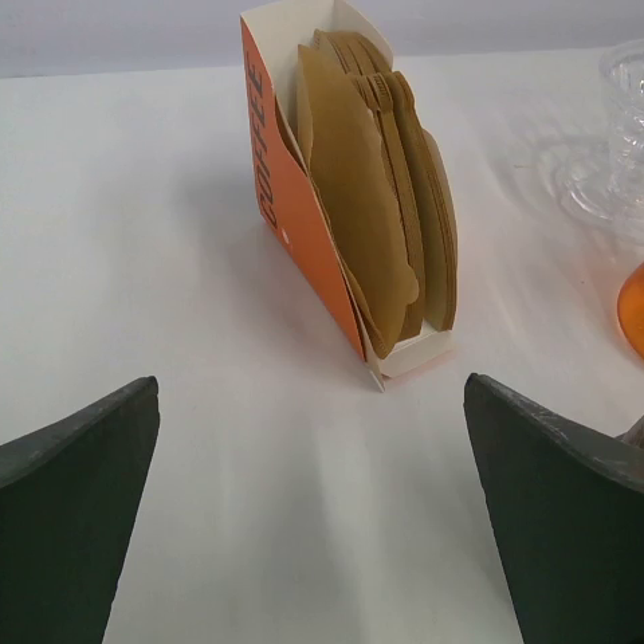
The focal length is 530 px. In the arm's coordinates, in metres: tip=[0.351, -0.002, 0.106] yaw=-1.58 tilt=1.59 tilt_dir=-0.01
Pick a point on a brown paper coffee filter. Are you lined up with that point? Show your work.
Brown paper coffee filter: pixel (342, 153)
Where the gripper would land, going straight down: (317, 514)
Error right in the image ≈ 0.014 m
Error up in the image ≈ 0.133 m
Image right, in the arm's axes = (cos(yaw), sin(yaw)) = (cos(-1.58), sin(-1.58)) = (-0.009, -1.000)
Image up, in the arm's axes = (-sin(yaw), cos(yaw)) = (1.000, -0.009)
Move = error right · image right + error up · image up = 0.014 · (-0.009, -1.000) + 0.133 · (1.000, -0.009) = (0.133, -0.015) m
Target = tip + move = (0.351, -0.002) + (0.133, -0.015) = (0.484, -0.017) m
Length of the move = √(0.133² + (-0.015)²) = 0.134 m
Lined up (within 0.02 m)? 0.134 ≥ 0.02, so no
